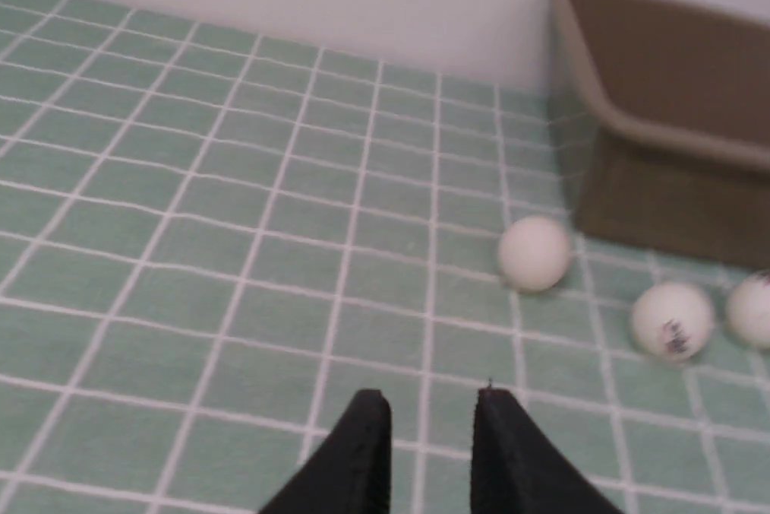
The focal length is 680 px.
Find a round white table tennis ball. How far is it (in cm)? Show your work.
Location: (534, 242)
Opposite edges: (535, 215), (535, 291)
Apparent size = 291 - 215 = 76 px
True size: about 4.2 cm
Distance = focal length * true size / apparent size = 680 * 4.2 / 76 = 37.6 cm
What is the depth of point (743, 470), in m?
0.33
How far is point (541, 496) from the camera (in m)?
0.08
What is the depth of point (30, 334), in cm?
28.7
